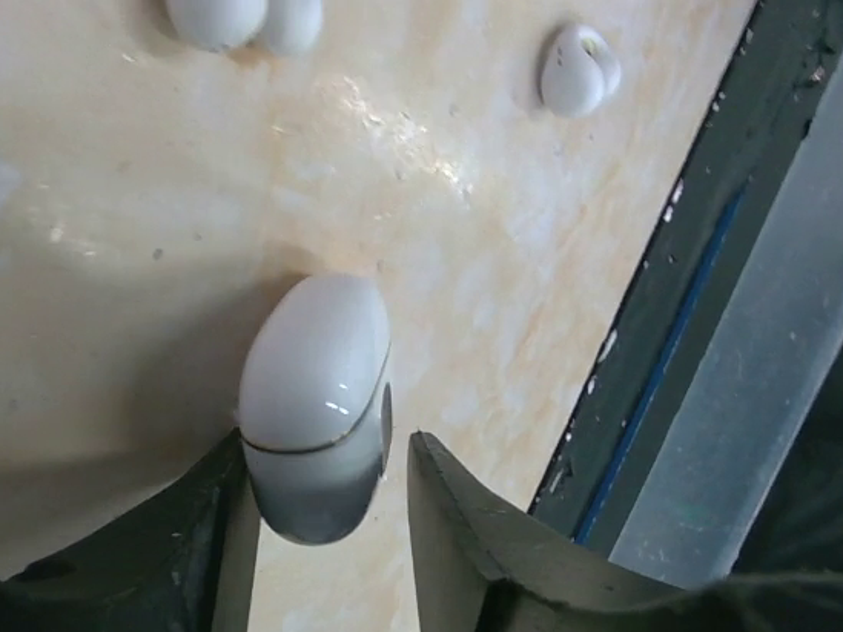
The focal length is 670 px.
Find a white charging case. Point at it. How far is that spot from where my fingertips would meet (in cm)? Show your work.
Where the fingertips would meet: pixel (330, 450), depth ≈ 14.9 cm
White charging case: pixel (317, 371), depth ≈ 11.5 cm
Forward = object depth − fingertip depth = 11.5 − 14.9 = -3.4 cm
Right of the fingertips ≈ -0.2 cm
Down from the fingertips ≈ -1.8 cm
Distance = √(forward² + right² + down²) = √((-3.4)² + (-0.2)² + (-1.8)²) = 3.9 cm
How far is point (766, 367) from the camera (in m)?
0.479
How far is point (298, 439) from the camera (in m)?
0.116
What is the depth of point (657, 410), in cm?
33.9
